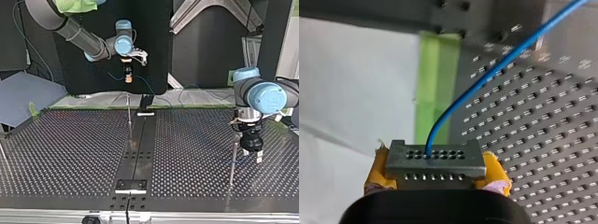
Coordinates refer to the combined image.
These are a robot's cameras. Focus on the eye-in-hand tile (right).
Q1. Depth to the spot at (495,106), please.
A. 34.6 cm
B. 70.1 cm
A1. A

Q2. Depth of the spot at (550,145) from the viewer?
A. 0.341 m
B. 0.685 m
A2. A

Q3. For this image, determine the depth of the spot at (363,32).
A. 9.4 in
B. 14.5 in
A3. B

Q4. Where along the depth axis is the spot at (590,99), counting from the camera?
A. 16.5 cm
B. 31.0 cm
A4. B

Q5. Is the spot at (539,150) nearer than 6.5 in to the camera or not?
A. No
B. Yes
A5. A

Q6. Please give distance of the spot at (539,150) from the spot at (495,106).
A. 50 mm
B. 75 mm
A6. B

